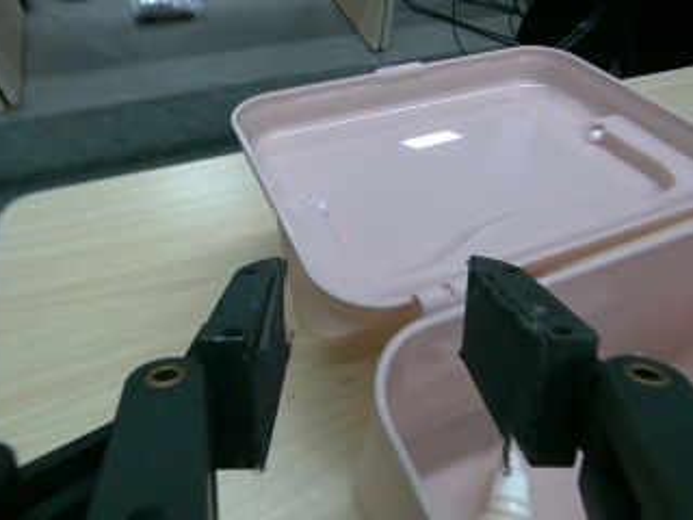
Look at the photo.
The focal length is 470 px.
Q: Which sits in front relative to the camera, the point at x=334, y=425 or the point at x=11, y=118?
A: The point at x=334, y=425
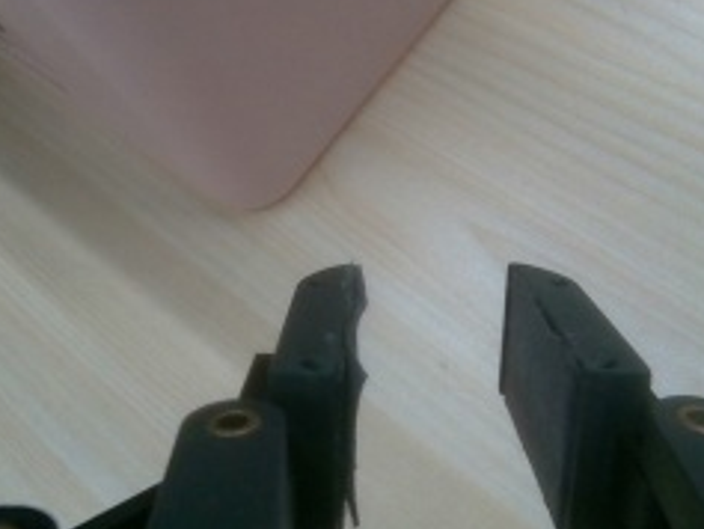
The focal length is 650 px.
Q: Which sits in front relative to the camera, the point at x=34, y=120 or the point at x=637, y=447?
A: The point at x=637, y=447
